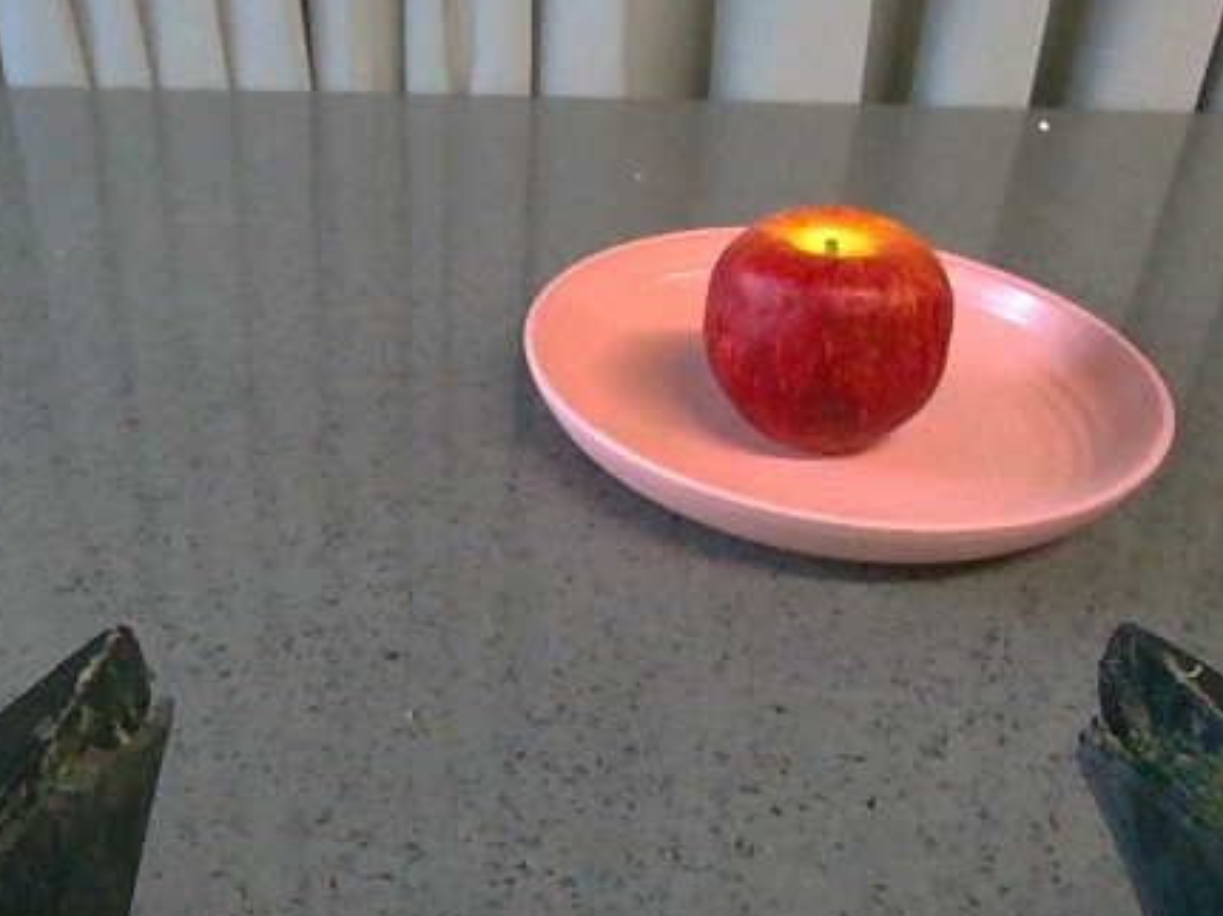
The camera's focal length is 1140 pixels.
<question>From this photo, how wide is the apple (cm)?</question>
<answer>about 6.9 cm</answer>
